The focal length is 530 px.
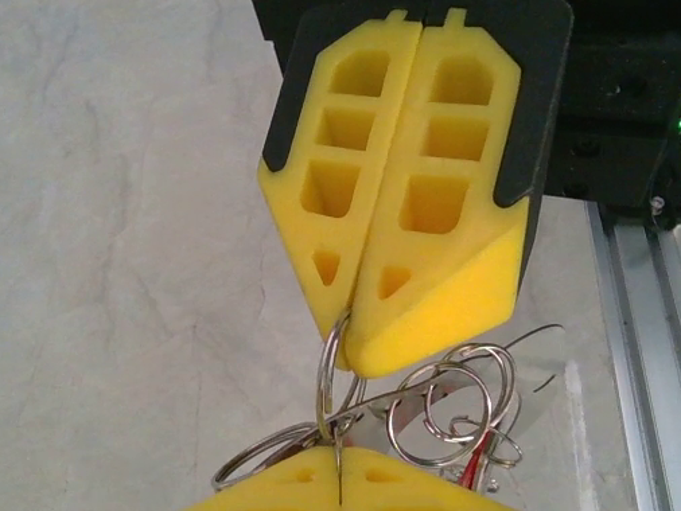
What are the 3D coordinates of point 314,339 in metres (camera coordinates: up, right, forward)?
(-0.058, -0.018, 0.359)

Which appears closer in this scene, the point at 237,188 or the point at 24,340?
the point at 24,340

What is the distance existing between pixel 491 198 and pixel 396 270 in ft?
0.063

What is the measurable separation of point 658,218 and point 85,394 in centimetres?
42.4

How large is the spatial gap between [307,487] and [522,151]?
6.2 centimetres

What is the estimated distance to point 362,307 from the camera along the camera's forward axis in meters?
0.087

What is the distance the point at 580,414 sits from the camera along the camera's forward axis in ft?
1.039

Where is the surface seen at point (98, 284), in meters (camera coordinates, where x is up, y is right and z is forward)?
(-0.022, -0.184, 0.399)

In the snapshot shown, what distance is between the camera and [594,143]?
130 millimetres

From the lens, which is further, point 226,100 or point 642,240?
point 226,100

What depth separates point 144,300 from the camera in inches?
15.25

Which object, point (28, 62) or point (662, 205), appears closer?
point (662, 205)

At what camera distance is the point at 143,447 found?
1.062 ft

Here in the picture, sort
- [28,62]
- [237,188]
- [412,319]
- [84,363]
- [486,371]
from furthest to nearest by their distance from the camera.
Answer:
1. [28,62]
2. [237,188]
3. [84,363]
4. [486,371]
5. [412,319]

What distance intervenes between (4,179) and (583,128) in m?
0.500

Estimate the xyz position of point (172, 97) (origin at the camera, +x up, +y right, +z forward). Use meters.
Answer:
(0.155, -0.164, 0.522)

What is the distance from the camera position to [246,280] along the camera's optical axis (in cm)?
39.0

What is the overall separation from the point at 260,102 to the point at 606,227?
1.054 ft

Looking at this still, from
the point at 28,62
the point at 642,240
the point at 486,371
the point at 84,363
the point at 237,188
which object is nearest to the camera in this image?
the point at 486,371

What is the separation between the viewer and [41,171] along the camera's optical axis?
18.70 inches

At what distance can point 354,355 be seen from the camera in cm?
8.8

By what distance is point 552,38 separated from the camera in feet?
0.296

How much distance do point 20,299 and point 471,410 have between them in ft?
1.107
